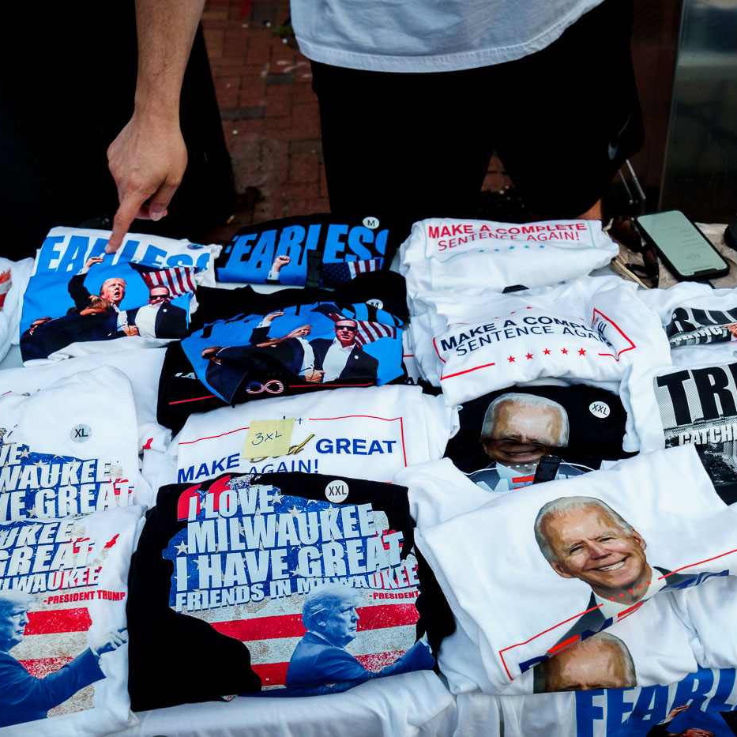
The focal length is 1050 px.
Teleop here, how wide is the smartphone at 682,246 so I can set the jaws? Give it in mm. Somewhere near 65 millimeters.
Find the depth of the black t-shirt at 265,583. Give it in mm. Around 945 millimeters.
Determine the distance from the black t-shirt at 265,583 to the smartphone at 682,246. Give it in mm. Looks like 711 millimeters.
